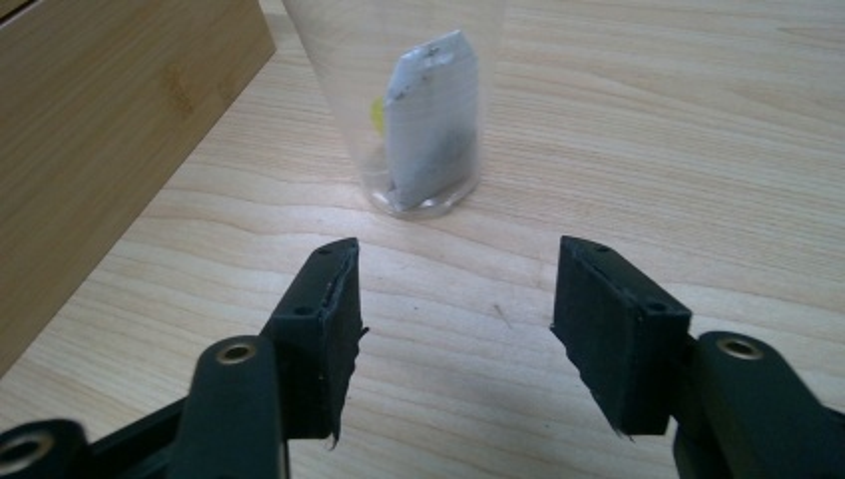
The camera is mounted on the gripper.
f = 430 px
- Looking at this photo, is the desk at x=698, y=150 or the white tea bag farther from where the picture was taken?
(A) the desk
(B) the white tea bag
- A
